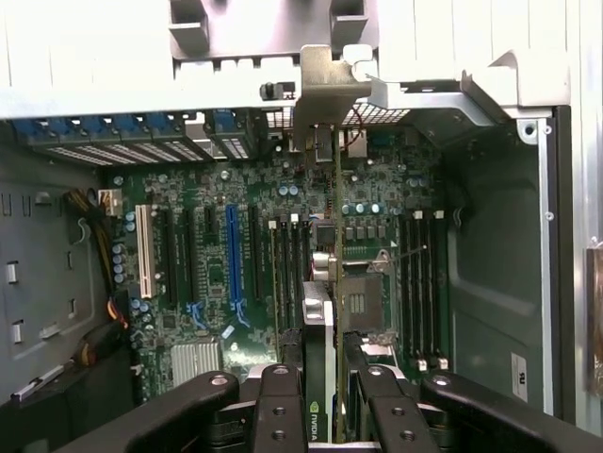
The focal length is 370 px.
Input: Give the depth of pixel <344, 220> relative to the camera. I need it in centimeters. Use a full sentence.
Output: The z-distance from the camera to pixel <344, 220> is 35.5 centimeters.
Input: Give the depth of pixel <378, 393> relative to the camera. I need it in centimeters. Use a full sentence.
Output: The z-distance from the camera to pixel <378, 393> is 9.6 centimeters.
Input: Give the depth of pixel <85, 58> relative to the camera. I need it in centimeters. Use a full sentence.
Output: The z-distance from the camera to pixel <85, 58> is 36.1 centimeters.
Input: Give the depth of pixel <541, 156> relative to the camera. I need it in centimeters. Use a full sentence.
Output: The z-distance from the camera to pixel <541, 156> is 21.2 centimeters.
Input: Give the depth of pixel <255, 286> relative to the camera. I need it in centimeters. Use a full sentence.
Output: The z-distance from the camera to pixel <255, 286> is 35.3 centimeters.
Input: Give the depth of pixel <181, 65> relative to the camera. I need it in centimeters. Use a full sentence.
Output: The z-distance from the camera to pixel <181, 65> is 36.6 centimeters.
